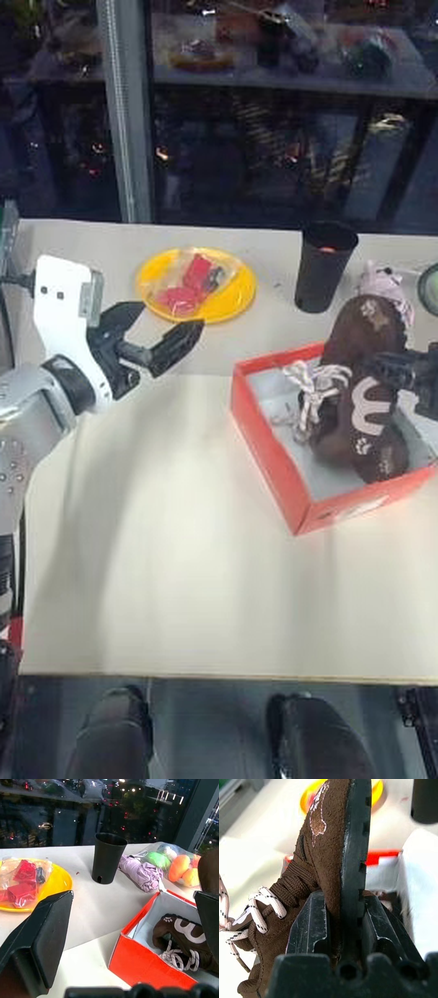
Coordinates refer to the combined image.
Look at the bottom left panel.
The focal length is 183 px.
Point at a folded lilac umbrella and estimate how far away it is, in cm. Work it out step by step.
Location: (142, 872)
Opposite edges: (135, 882), (144, 862)
Apparent span = sqrt((144 - 135)^2 + (882 - 862)^2) = 22 px
Real span: about 5.9 cm
Depth = focal length * real span / apparent span = 183 * 5.9 / 22 = 49.1 cm
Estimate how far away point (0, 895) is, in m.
0.305
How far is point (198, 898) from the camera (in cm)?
10.3
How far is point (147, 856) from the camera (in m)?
0.570
